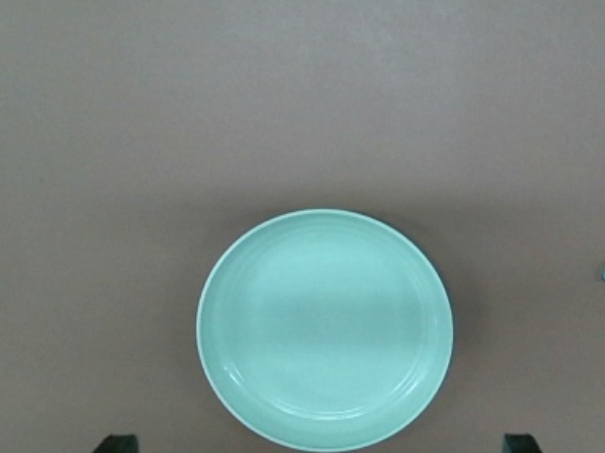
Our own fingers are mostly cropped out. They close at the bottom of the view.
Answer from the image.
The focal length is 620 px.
The fingertips would draw even with the green plate at pixel (325, 330) after a forward move of 326 millimetres.
